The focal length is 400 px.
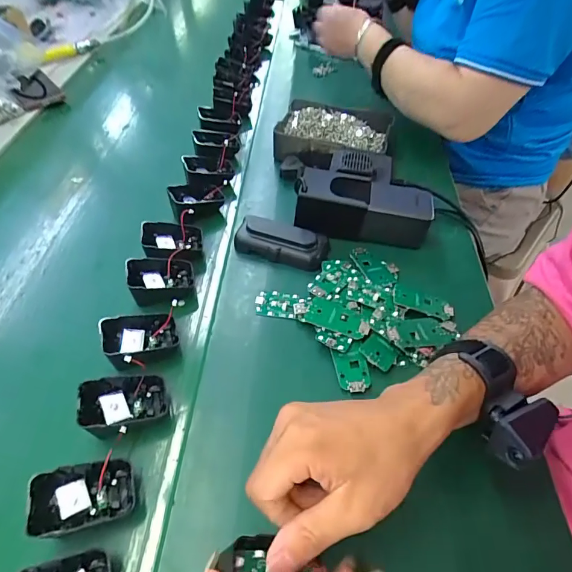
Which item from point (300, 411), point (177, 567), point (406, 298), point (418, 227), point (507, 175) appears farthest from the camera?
point (507, 175)

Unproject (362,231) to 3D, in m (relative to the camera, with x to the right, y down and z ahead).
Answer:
(0.092, -0.065, 0.487)

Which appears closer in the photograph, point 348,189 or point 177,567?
point 177,567

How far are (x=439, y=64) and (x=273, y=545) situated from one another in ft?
1.998

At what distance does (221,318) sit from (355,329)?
13.6 centimetres

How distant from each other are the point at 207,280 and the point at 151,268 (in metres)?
0.064

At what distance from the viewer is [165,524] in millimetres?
296

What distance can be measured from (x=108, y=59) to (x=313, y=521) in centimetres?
106.7

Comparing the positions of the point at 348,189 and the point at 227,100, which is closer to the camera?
the point at 348,189

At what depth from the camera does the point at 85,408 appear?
323 mm

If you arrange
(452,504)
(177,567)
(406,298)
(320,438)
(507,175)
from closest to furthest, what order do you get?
(320,438), (177,567), (452,504), (406,298), (507,175)

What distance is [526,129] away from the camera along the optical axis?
0.641 m

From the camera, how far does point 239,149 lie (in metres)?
0.632

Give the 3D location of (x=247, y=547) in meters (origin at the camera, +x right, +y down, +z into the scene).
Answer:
(-0.021, 0.143, 0.218)

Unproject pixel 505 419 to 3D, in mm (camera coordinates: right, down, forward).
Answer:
(151, 92, 279)

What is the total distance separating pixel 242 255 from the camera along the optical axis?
1.554 ft

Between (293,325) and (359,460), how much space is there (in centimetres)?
20.3

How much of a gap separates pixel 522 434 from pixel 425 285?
214 mm

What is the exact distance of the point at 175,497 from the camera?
0.994 ft

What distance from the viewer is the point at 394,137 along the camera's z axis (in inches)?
23.24

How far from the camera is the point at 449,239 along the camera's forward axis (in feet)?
1.693

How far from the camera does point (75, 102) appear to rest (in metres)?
0.832

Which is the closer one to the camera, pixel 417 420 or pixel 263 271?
pixel 417 420
